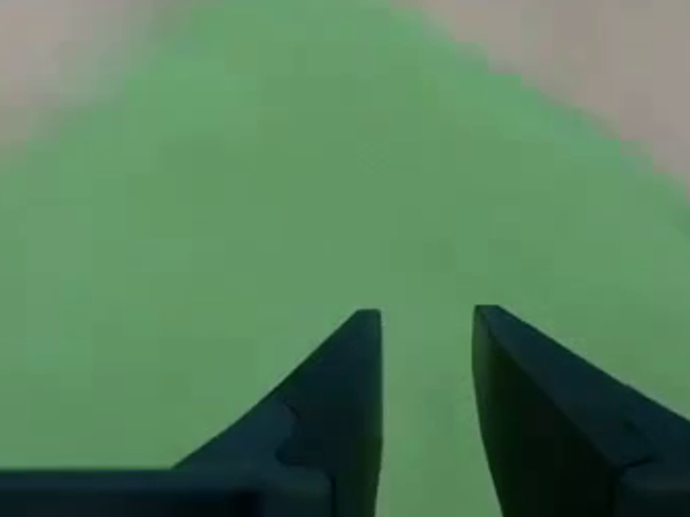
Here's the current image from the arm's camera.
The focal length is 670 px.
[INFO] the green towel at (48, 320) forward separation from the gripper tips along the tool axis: 5.2 cm
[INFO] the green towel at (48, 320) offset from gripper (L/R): Left by 8.9 cm
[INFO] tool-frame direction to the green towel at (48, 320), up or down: Down
